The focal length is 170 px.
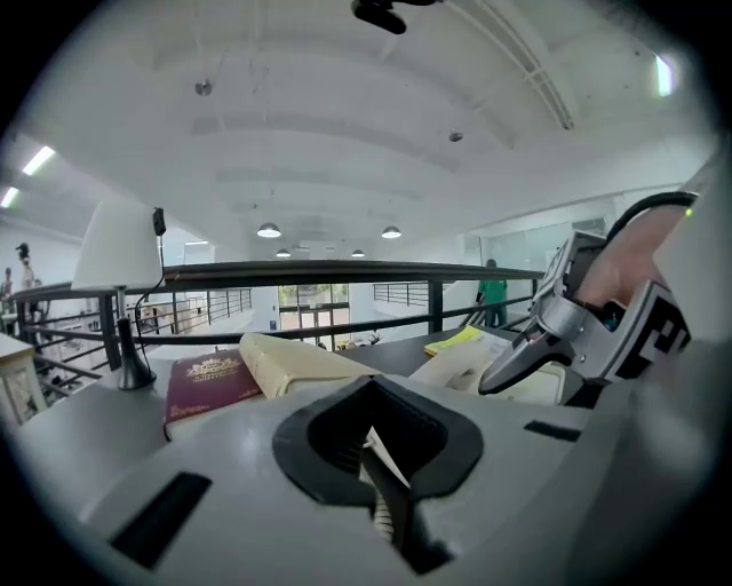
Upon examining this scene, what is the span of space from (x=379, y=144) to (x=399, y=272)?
3.418 metres

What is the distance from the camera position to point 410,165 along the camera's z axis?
3.237m

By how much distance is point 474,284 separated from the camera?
3.078 m

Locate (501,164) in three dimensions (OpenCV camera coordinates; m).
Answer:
(2.770, -2.649, 2.559)

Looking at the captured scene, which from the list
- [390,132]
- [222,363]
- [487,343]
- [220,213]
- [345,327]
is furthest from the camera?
[220,213]

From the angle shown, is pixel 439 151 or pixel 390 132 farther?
pixel 439 151

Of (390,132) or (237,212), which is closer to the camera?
(390,132)

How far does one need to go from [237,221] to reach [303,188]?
2.363 m

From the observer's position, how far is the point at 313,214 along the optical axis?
459.7 cm

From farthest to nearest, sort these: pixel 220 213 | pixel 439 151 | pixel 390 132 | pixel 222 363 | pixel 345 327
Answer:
pixel 220 213
pixel 439 151
pixel 390 132
pixel 345 327
pixel 222 363

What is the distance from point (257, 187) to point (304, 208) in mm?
1367

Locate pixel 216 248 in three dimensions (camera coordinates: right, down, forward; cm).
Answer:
(-397.9, -112.0, 361.7)

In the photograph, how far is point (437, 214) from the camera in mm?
4219

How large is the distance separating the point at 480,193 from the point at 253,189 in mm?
5197

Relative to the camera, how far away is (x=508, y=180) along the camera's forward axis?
256.9cm

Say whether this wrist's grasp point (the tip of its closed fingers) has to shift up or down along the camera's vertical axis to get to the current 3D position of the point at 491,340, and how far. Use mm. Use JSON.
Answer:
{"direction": "down", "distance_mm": 82}

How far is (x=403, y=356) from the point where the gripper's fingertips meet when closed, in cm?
33.6

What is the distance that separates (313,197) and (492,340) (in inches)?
185.09

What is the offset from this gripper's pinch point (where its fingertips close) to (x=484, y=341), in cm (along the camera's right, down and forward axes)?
(31.0, 8.4, 30.1)

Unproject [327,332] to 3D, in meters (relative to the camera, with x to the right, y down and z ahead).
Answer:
(-0.138, 0.141, 0.573)

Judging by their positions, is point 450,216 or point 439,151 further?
point 450,216

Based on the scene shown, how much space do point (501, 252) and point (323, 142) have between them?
5.426 m

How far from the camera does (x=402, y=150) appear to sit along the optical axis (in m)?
2.842

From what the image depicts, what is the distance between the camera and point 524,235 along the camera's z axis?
12.426 feet

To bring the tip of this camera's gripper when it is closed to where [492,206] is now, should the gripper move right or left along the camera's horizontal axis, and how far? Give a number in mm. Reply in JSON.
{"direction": "right", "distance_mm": 2639}

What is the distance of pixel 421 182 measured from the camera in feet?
12.307

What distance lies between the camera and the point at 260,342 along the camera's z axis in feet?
0.825
